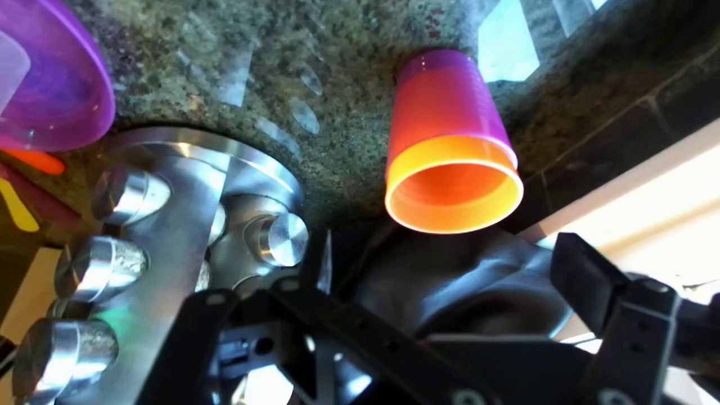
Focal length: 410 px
direct distance the purple cup at column 450, row 101–the orange cup at column 455, row 208:
6.5 centimeters.
dist the point at column 23, row 354 to the point at column 180, row 261:
10.0 centimeters.
farther object (the point at column 531, row 170 | the orange cup at column 455, row 208):
The point at column 531, row 170.
